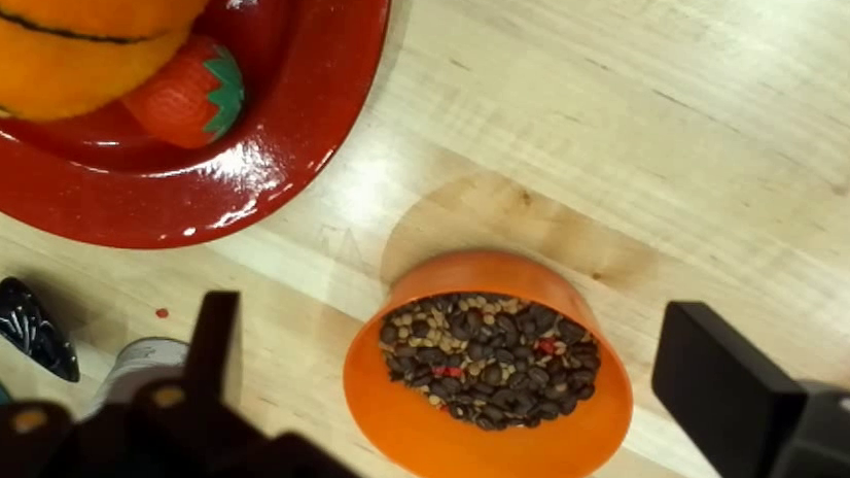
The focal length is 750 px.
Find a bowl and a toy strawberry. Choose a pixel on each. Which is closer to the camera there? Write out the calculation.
Bowl: pixel (477, 462), depth: about 33.6 cm
Toy strawberry: pixel (187, 93), depth: about 27.6 cm
Comparison: 27.6 < 33.6
Answer: toy strawberry
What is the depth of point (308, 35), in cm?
27.8
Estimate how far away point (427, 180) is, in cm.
32.0
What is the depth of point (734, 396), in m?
0.133
